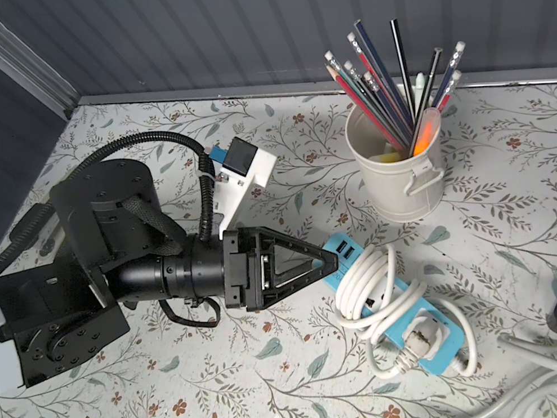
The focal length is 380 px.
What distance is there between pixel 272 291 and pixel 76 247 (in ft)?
0.508

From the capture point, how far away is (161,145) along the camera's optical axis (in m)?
0.682

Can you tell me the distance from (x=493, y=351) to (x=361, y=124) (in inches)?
9.91

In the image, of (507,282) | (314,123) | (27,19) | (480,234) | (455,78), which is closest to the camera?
(455,78)

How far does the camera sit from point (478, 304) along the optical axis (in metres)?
0.354

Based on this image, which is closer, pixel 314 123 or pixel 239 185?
pixel 239 185

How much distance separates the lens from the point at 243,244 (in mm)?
351

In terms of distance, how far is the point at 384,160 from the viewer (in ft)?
1.297

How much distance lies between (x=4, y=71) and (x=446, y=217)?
2.720ft

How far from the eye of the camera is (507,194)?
1.278ft

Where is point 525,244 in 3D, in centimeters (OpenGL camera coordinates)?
(26.0, -3.4, -35.8)

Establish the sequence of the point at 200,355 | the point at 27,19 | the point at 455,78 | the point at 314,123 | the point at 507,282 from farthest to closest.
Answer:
the point at 27,19, the point at 314,123, the point at 200,355, the point at 507,282, the point at 455,78

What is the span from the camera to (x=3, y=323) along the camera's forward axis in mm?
305

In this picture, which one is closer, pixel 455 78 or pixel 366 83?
pixel 455 78

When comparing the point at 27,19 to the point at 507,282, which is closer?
the point at 507,282

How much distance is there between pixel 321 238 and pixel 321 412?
185 millimetres

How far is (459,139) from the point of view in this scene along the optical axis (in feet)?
1.466

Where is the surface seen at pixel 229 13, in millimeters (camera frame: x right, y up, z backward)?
(-63, 257, -573)

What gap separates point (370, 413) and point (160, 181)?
45.5cm

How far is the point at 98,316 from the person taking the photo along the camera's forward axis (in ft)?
1.083

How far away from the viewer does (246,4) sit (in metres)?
0.547

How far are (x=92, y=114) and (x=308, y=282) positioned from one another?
62.9 centimetres

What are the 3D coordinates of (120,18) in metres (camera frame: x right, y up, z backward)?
(-0.236, 0.274, -0.657)
